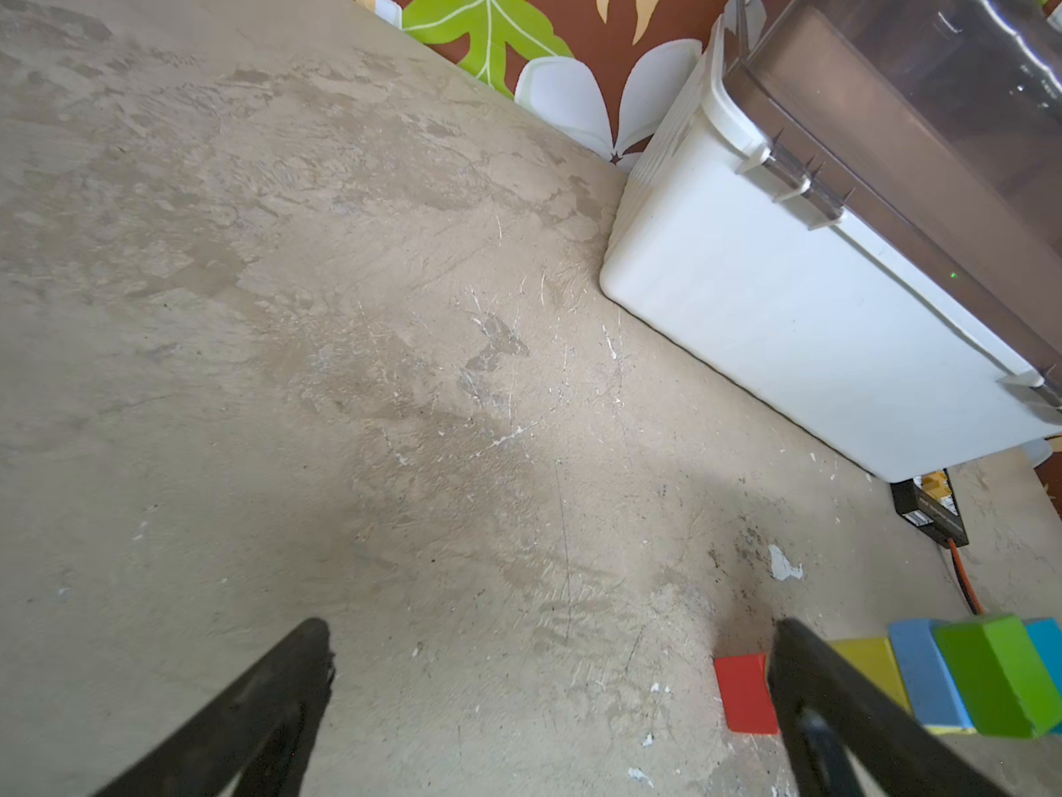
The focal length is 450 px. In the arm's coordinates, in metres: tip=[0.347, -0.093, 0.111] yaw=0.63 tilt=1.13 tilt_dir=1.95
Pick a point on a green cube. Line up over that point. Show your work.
Green cube: at (998, 675)
Spot straight below the gripper: (419, 683)
Offset right in the image ≈ 0.151 m
Offset up in the image ≈ -0.002 m
Image right, in the arm's axes = (cos(yaw), sin(yaw)) = (cos(0.63), sin(0.63)) = (0.808, 0.589)
Image up, in the arm's axes = (-sin(yaw), cos(yaw)) = (-0.589, 0.808)
Move = offset right × image right + offset up × image up = 0.151 × (0.808, 0.589) + (-0.002) × (-0.589, 0.808) = (0.123, 0.087) m
Target = tip + move = (0.347, -0.093) + (0.123, 0.087) = (0.470, -0.006) m
Distance to move = √(0.123² + 0.087²) = 0.151 m
Lined up before the move (within 0.02 m)? 0.151 ≥ 0.02, so no
